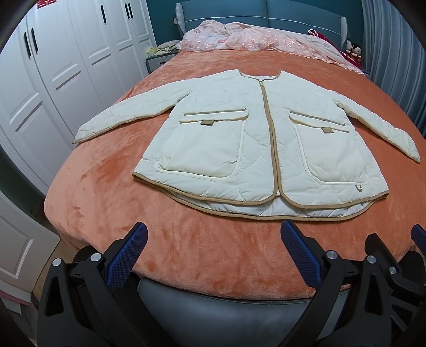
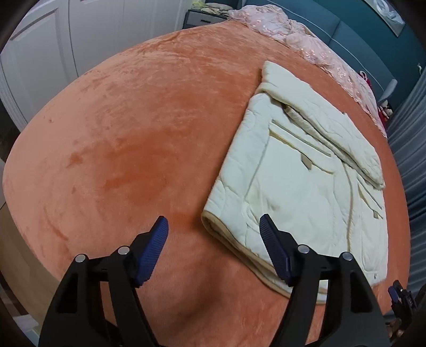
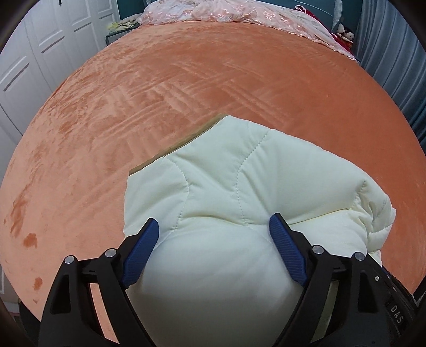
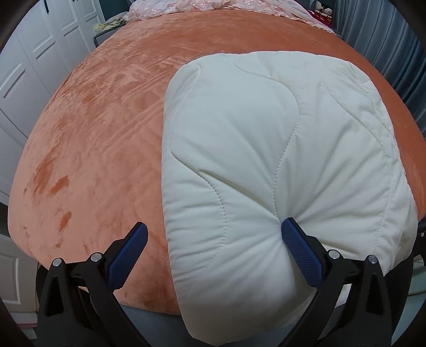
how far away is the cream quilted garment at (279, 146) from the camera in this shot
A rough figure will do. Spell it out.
one hundred eleven millimetres
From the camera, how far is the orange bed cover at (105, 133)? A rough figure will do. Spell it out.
two hundred thirty-two millimetres
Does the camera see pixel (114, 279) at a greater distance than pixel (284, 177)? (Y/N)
N
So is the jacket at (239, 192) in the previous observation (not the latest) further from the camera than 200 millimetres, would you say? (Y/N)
N
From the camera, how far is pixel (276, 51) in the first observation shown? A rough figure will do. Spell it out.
nine hundred ninety-one millimetres
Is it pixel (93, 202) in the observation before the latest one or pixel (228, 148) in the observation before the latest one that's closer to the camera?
pixel (228, 148) in the observation before the latest one
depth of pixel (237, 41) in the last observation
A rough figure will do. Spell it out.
three hundred seventy-seven millimetres
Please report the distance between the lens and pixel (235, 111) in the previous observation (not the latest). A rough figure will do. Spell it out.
two hundred thirty-six millimetres
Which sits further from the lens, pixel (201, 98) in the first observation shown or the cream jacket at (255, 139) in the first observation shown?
pixel (201, 98) in the first observation shown
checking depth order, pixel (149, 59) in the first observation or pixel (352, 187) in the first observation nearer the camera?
pixel (352, 187) in the first observation
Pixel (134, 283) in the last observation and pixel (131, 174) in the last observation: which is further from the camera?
pixel (131, 174) in the last observation
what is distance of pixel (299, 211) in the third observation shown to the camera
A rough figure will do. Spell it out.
one hundred twenty-five millimetres
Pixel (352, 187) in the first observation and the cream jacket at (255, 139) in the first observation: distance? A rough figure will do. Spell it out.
two hundred four millimetres
